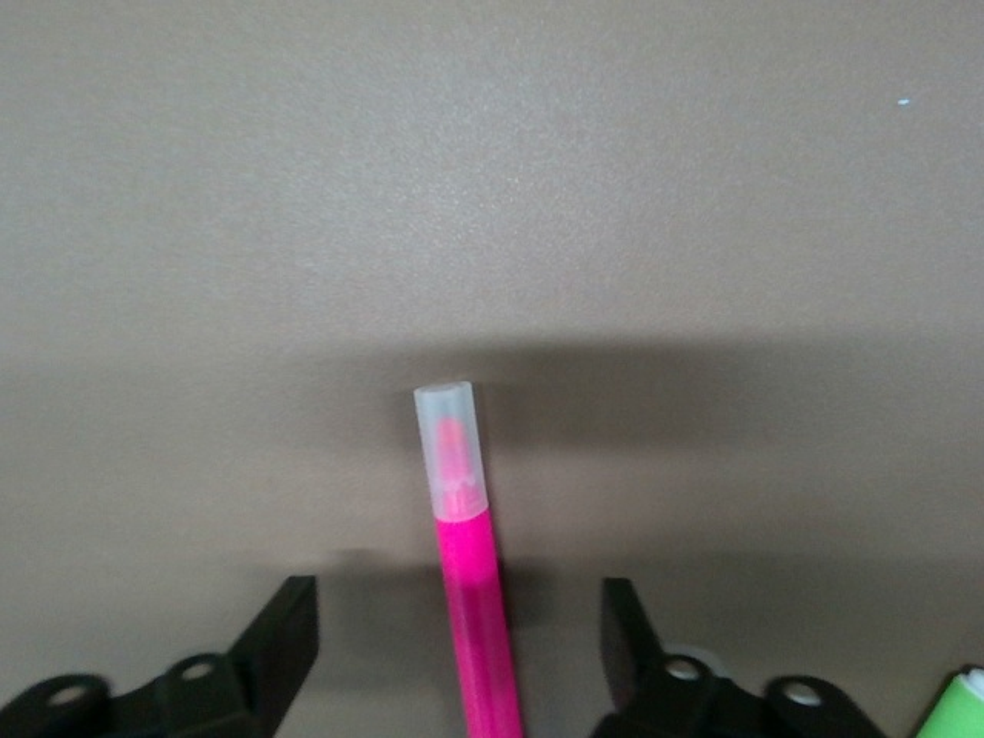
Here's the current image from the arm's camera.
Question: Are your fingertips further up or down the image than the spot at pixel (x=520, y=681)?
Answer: up

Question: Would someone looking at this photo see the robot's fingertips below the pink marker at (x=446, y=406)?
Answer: yes

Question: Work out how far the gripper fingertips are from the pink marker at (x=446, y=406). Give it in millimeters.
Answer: 55 mm

